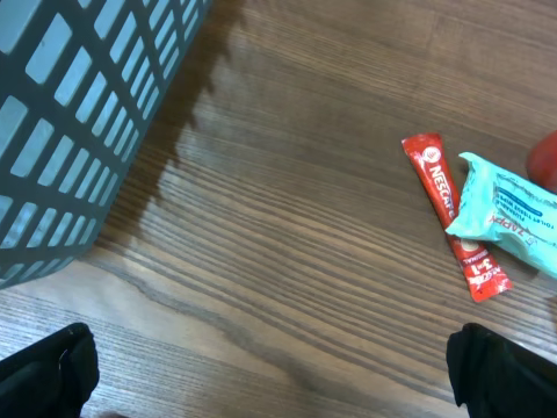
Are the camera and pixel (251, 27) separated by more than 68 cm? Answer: Nope.
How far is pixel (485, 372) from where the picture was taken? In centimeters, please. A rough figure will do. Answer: 8 cm or so.
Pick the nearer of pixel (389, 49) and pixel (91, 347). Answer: Pixel (91, 347) is closer to the camera.
